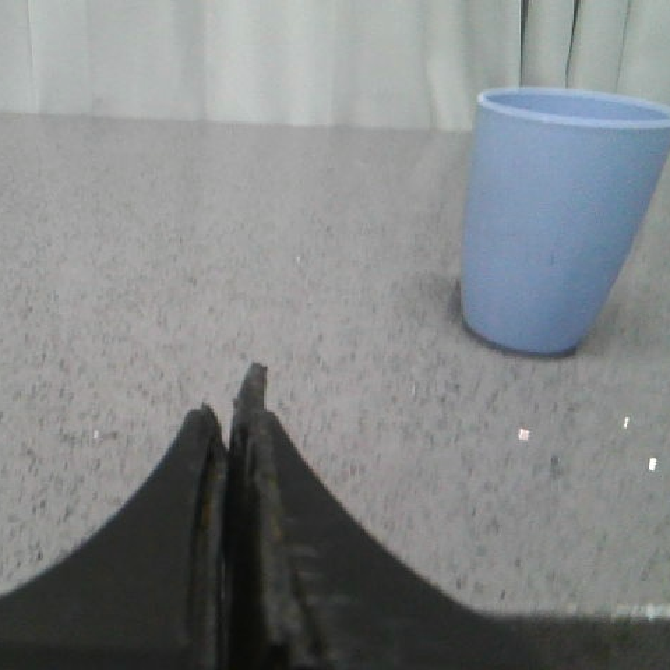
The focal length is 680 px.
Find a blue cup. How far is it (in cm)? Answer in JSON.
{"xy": [567, 164], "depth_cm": 26.5}
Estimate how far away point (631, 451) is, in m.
0.254
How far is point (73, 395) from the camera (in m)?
0.272
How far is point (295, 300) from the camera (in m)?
0.360
